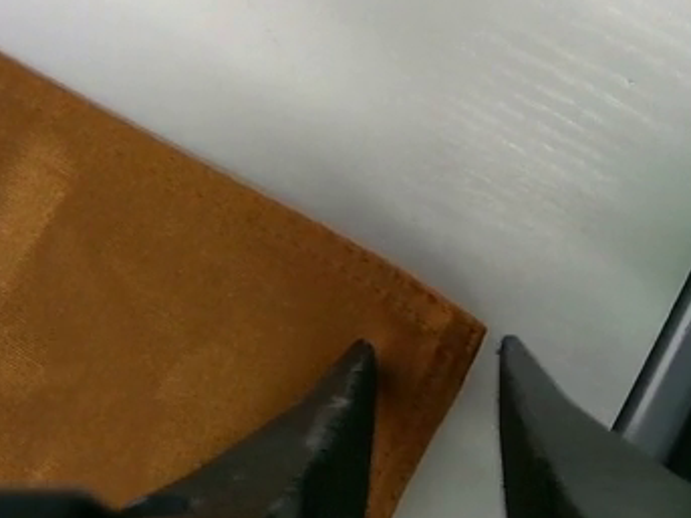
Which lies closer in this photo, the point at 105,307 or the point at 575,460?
the point at 575,460

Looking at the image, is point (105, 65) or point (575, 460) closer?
point (575, 460)

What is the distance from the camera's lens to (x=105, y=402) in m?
0.153

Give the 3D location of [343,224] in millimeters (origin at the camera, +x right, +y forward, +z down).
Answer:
(0, 156, -7)

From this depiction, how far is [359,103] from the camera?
15.8 centimetres

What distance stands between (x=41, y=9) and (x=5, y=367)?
0.070 m

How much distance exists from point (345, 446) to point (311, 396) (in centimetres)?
1.6

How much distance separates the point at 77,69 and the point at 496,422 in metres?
0.107

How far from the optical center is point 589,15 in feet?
0.522

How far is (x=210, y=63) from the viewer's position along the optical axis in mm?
160

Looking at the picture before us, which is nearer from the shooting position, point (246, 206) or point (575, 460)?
point (575, 460)

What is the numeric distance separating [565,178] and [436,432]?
57mm

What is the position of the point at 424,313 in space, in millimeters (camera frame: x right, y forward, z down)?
(15, 153, 11)

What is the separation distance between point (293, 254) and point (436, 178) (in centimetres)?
3.2

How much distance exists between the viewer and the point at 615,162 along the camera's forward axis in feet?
0.512

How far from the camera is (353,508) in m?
0.110

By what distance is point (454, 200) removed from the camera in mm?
156

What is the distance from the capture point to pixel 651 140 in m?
0.156

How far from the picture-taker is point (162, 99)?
0.522ft

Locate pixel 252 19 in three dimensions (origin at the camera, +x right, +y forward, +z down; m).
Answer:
(-0.018, 0.160, -0.048)
